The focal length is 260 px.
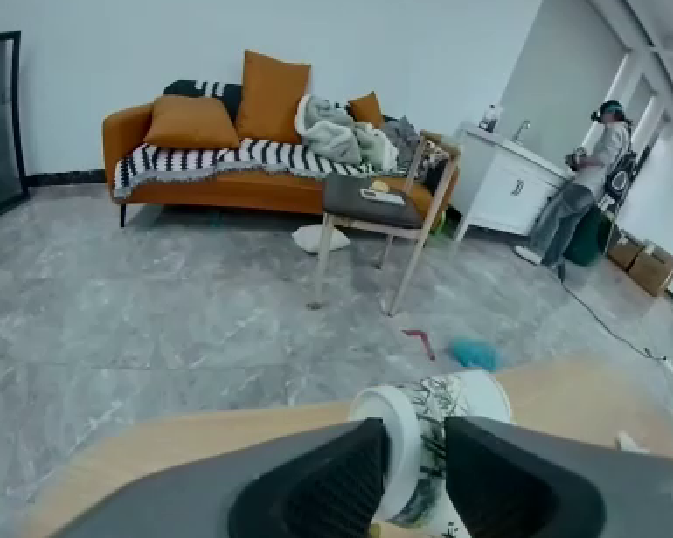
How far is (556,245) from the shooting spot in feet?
5.60

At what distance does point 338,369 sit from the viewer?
810 mm

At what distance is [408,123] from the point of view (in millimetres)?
1580

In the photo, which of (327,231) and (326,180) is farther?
(326,180)

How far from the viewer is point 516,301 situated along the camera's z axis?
129.6cm

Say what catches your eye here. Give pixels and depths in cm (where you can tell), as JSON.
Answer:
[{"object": "chair", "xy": [380, 210], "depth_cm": 82.7}, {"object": "orange sofa", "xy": [247, 191], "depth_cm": 117.6}, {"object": "cup", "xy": [472, 397]}]

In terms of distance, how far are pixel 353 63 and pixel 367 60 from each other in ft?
0.30

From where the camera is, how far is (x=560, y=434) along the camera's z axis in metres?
0.23

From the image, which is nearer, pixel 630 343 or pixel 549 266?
pixel 630 343

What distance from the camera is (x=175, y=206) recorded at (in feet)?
4.83

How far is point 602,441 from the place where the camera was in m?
0.21

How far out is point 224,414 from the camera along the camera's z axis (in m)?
0.24

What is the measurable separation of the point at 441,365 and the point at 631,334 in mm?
1940

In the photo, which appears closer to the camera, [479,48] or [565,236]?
[479,48]

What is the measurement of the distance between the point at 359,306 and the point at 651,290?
14.699 ft

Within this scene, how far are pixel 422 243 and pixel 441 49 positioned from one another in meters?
1.54

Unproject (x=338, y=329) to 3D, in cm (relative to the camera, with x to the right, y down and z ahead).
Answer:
(0.2, 21.6, 94.9)

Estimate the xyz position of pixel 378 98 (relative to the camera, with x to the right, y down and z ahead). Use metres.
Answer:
(0.220, -1.119, 1.576)
